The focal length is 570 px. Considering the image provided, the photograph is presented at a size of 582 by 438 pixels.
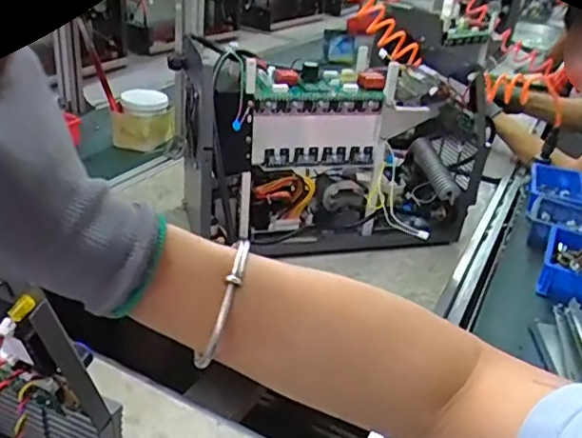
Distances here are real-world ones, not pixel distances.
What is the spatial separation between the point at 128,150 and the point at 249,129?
1.653 feet

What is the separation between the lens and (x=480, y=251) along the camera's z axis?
1.004 metres

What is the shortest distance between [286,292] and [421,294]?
2.046 ft

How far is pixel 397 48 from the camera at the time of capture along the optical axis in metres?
1.286

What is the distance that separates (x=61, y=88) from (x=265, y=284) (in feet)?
4.065

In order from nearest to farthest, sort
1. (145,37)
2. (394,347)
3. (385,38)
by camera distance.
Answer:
(394,347)
(385,38)
(145,37)

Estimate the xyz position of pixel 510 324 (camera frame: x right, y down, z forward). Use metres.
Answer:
(0.290, 0.139, 0.754)

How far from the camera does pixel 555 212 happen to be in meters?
1.033

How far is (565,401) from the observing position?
0.811ft

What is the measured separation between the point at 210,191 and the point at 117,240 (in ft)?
1.929

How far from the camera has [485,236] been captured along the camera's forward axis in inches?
41.00

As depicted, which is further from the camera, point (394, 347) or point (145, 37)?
point (145, 37)

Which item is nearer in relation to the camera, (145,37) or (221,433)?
(221,433)

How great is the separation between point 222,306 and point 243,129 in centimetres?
59.0

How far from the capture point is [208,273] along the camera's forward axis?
0.250 m

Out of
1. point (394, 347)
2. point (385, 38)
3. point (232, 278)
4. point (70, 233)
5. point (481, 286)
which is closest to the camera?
point (70, 233)

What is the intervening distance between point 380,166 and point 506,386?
2.257 ft

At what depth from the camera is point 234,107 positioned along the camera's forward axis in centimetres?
79.8

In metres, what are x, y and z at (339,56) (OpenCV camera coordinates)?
(0.183, -0.607, 2.131)

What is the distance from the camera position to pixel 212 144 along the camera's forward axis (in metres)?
0.790

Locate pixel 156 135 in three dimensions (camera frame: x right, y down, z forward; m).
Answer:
(-0.292, -0.180, 1.234)

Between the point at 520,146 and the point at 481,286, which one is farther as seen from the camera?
the point at 520,146

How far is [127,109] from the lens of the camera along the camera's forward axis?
1215 millimetres
